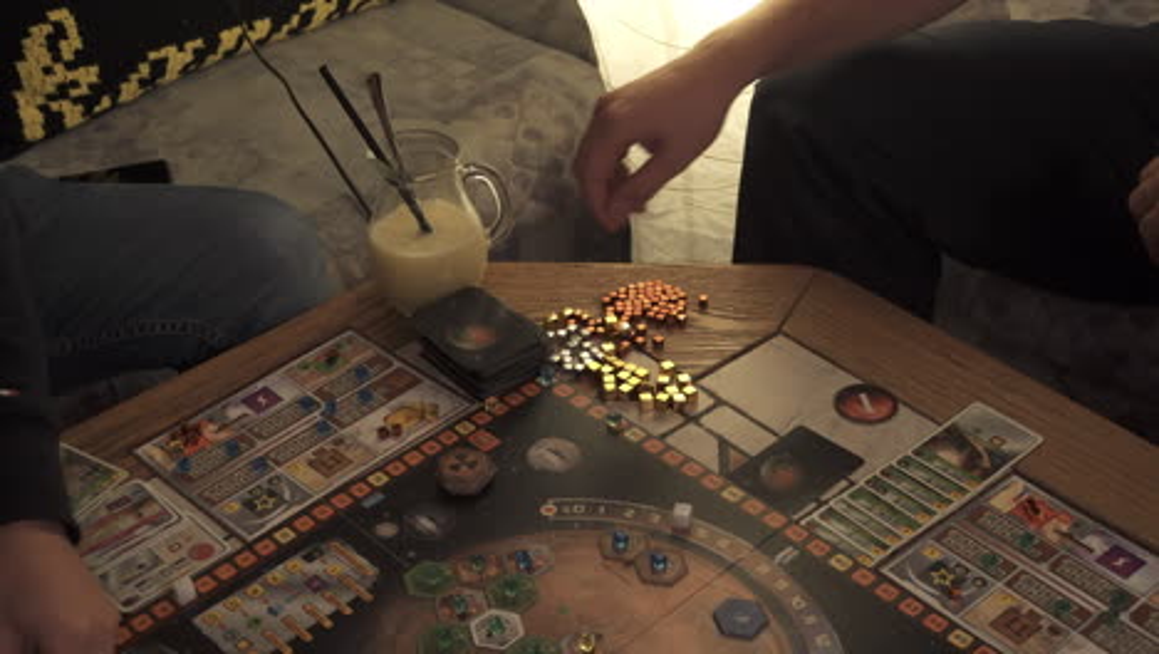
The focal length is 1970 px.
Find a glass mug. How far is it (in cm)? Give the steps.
Location: (447, 216)
Endpoints: (409, 313), (454, 139)
Size in the image = √((454 - 409)² + (313 - 139)²) = 180 px
Actual size ≈ 12.3 cm
Distance = focal length × actual size / size in the image = 1970 × 12.3 / 180 = 134.6 cm
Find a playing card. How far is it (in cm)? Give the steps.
Location: (159, 563)
Endpoints: (107, 590), (214, 536)
Size in the image = √((214 - 107)² + (590 - 536)²) = 120 px
Actual size ≈ 7.3 cm
Distance = focal length × actual size / size in the image = 1970 × 7.3 / 120 = 119.8 cm
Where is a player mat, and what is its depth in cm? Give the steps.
Location: (300, 432)
Endpoints: (172, 484), (437, 382)
Size in the image = √((437 - 172)² + (484 - 382)²) = 284 px
Actual size ≈ 18.6 cm
Distance = focal length × actual size / size in the image = 1970 × 18.6 / 284 = 129.0 cm
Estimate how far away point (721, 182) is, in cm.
186.3
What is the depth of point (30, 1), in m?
1.68
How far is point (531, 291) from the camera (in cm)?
140.3
